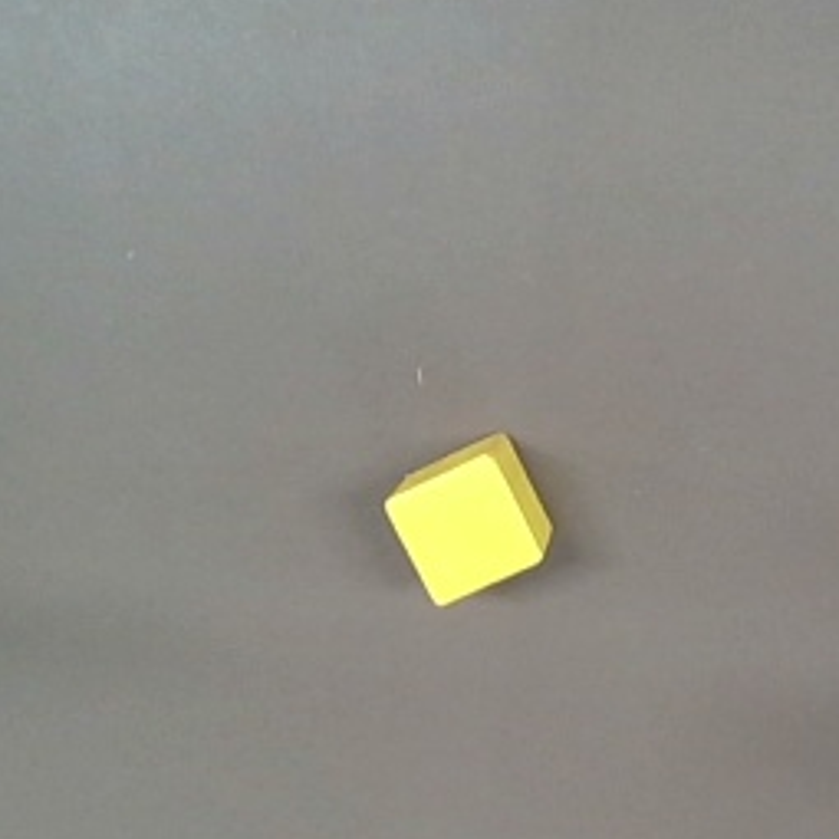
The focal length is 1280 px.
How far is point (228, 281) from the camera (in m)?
0.541
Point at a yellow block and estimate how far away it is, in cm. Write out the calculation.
Pixel: (468, 521)
Edge pixels: (407, 549), (533, 491)
Span in pixels = √((533 - 407)² + (549 - 491)²) = 139 px
True span ≈ 5.6 cm
Distance from the camera = focal length × true span / span in pixels = 1280 × 5.6 / 139 = 51.6 cm
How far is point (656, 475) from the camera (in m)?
0.556
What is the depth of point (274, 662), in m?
0.586
